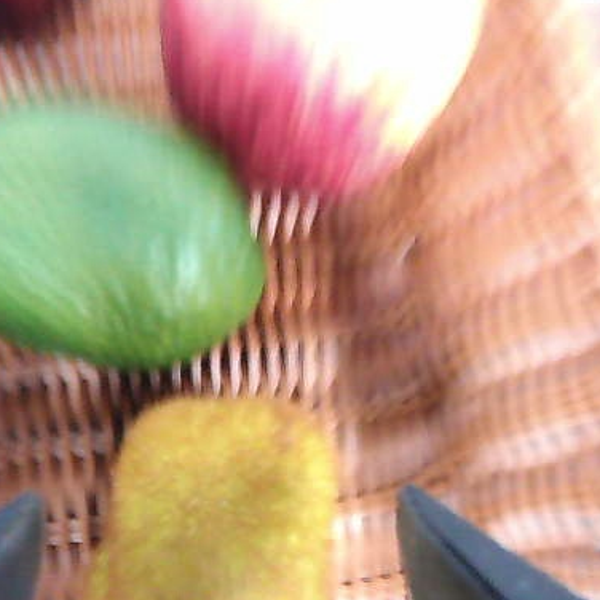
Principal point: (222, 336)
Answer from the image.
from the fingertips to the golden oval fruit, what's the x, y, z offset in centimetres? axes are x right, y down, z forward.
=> (-0.4, 1.4, 1.7)
